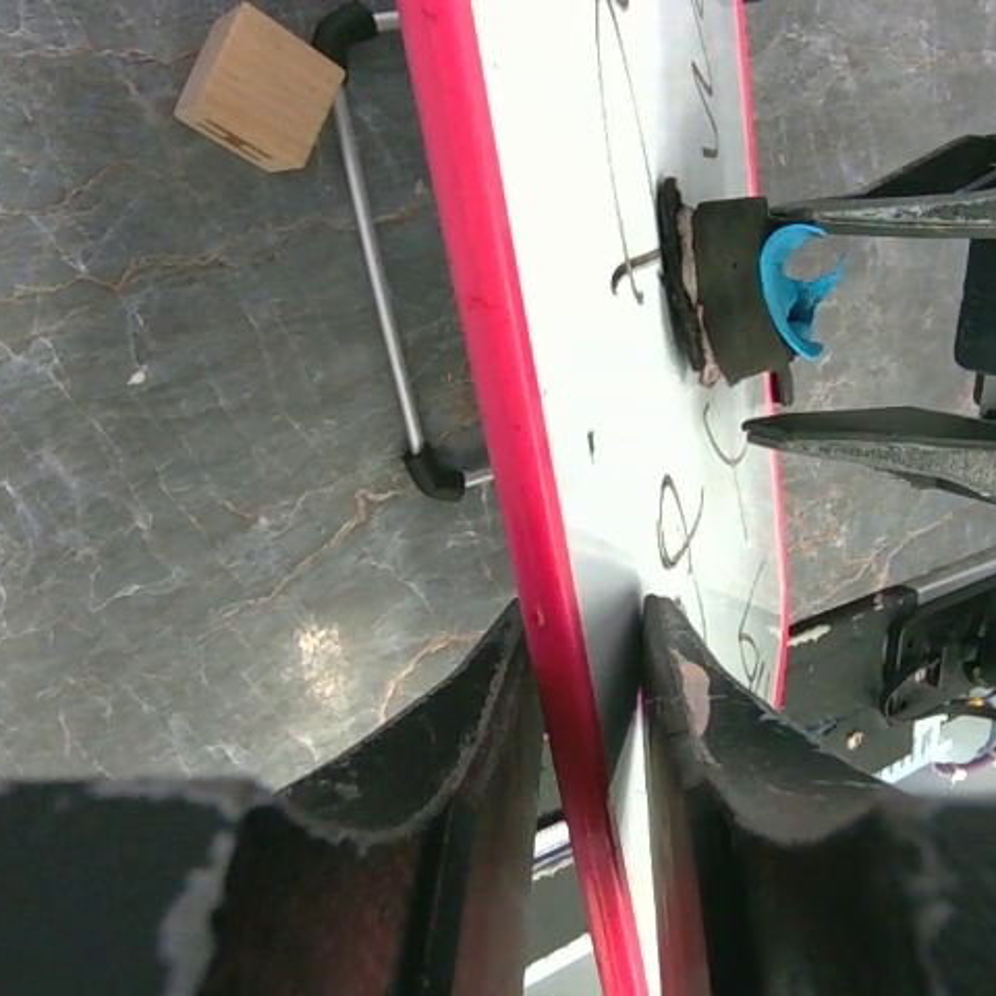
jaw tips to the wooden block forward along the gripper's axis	15.0cm
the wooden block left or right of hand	Left
